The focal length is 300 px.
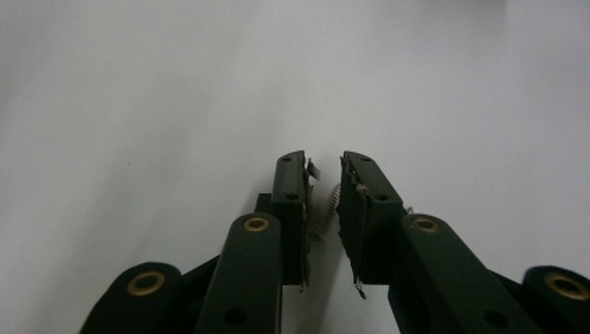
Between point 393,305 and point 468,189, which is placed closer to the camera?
point 393,305

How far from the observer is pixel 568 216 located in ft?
0.398

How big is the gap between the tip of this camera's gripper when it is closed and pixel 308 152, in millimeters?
17

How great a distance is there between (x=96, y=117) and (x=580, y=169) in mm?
205

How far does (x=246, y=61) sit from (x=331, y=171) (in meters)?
0.065

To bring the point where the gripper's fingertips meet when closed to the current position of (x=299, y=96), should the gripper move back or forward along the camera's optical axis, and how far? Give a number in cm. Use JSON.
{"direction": "forward", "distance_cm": 2.0}

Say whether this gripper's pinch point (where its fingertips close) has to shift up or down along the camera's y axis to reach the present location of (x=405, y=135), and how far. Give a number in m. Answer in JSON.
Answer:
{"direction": "up", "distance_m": 0.021}

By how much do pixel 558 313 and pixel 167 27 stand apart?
0.167 m

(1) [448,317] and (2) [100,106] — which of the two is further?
(2) [100,106]

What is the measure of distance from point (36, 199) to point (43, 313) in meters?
0.039

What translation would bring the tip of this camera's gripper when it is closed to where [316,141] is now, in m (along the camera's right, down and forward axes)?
(-0.001, -0.018, 0.012)

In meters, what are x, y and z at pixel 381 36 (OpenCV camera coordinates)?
(0.044, -0.066, 0.152)

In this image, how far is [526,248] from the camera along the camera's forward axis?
114 millimetres

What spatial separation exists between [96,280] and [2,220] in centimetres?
4.0

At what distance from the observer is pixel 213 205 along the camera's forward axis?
11.1cm

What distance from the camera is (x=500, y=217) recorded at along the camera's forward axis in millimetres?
118

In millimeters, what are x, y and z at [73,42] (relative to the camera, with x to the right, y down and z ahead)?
(-99, -56, 134)

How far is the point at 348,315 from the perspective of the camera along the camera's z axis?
0.100 meters

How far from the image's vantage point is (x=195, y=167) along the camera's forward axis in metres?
0.116

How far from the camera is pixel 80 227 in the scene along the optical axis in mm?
104

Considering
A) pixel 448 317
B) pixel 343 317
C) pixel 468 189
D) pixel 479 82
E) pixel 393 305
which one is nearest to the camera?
pixel 448 317

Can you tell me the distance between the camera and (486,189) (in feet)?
0.403

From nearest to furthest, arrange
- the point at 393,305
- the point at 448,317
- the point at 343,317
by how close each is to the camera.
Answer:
the point at 448,317, the point at 393,305, the point at 343,317

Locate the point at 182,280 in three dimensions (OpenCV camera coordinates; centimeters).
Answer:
(-2.3, 2.4, 6.3)

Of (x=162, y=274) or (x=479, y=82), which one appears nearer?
(x=162, y=274)

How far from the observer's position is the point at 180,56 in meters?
0.136

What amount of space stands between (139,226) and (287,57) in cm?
9.5
